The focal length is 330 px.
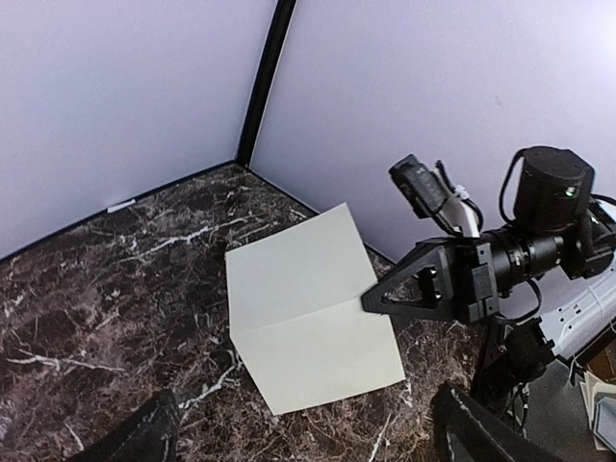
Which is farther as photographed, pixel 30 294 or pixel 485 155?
pixel 485 155

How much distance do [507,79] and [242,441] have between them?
0.71 meters

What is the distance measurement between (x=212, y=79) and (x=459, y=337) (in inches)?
28.50

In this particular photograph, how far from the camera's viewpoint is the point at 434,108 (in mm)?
581

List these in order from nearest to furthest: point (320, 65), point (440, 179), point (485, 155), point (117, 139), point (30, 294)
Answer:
1. point (440, 179)
2. point (30, 294)
3. point (117, 139)
4. point (485, 155)
5. point (320, 65)

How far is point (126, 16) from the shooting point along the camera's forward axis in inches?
15.24

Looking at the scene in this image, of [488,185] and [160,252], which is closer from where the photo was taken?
[160,252]

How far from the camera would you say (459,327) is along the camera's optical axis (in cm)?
58.9

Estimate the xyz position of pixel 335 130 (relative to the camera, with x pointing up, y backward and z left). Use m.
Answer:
(0.231, -0.723, -0.081)

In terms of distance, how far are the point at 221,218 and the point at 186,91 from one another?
0.27 meters

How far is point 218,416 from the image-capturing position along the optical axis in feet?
1.14

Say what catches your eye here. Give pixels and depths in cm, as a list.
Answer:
- letter [308, 307]: 27.7 cm

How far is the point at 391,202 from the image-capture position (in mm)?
714

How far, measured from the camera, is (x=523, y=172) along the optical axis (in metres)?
0.23

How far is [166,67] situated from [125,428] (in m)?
0.60

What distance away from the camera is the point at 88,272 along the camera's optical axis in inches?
17.19

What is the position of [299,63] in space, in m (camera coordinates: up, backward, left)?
(0.395, -0.703, 0.000)

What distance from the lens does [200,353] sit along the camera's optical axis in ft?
1.33
